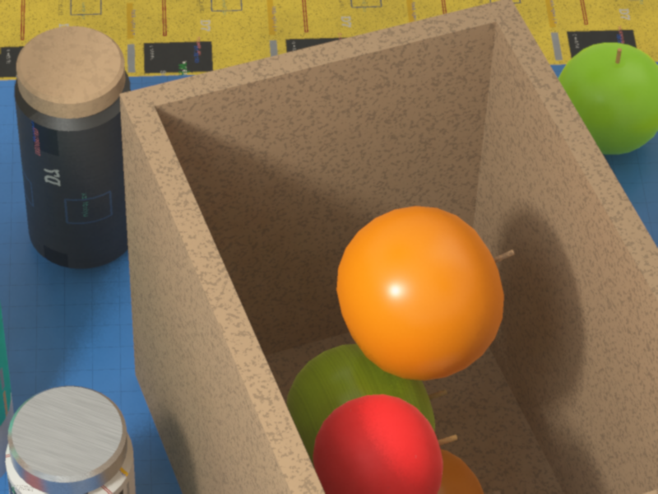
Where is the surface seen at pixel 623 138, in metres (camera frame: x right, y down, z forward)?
(0.168, -0.062, 1.395)

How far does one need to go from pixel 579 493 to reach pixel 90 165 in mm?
309

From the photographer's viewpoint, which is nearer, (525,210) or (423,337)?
(423,337)

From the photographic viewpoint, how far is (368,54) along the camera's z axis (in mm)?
1170

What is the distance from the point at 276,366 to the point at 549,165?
0.23 m

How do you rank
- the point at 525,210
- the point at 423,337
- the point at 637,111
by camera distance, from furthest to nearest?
the point at 637,111 > the point at 525,210 > the point at 423,337

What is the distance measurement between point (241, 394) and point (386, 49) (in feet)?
0.68

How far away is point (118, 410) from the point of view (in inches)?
45.23

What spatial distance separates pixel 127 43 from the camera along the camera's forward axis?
2.68 metres

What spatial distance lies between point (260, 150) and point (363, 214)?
0.297 feet

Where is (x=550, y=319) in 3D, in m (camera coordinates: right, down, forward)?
(0.111, 0.036, 1.222)

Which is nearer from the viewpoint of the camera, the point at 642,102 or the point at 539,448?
the point at 539,448

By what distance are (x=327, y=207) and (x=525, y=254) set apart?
0.10m

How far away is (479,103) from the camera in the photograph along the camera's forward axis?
48.35 inches

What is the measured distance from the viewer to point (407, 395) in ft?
3.77

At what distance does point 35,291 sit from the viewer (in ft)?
4.43

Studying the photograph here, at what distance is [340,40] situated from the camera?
1174 mm

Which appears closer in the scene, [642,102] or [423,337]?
[423,337]

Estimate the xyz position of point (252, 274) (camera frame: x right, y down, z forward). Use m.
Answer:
(-0.039, 0.014, 1.266)

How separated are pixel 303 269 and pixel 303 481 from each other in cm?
28.1

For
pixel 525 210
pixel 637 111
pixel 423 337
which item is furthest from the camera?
pixel 637 111

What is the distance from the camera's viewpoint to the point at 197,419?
1170 millimetres

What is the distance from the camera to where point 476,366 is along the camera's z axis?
1323 mm
